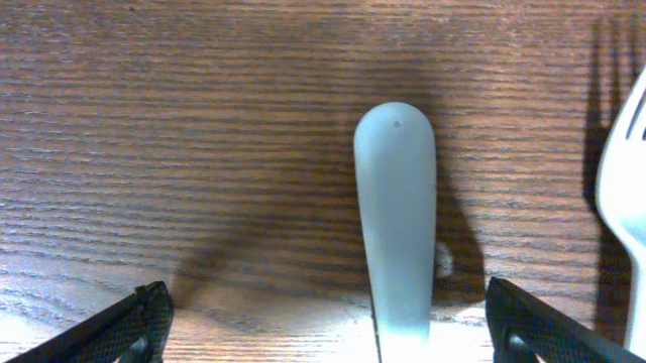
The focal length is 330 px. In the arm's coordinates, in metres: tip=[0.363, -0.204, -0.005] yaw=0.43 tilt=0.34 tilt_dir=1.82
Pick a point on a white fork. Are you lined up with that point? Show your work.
White fork: at (622, 164)
Going straight down, the gripper lands at: (318, 294)
Gap right in the picture ≈ 0.086 m
Gap up in the picture ≈ 0.040 m
Picture right, in the arm's axes = (cos(yaw), sin(yaw)) = (cos(0.43), sin(0.43)) = (0.909, 0.417)
Picture up, in the arm's axes = (-sin(yaw), cos(yaw)) = (-0.417, 0.909)
Move = gap right × picture right + gap up × picture up = 0.086 × (0.909, 0.417) + 0.040 × (-0.417, 0.909) = (0.061, 0.072) m
Target = tip + move = (0.363, -0.204) + (0.061, 0.072) = (0.424, -0.132) m
Length of the move = √(0.061² + 0.072²) = 0.094 m
Lined up (within 0.02 m)? 0.094 ≥ 0.02, so no
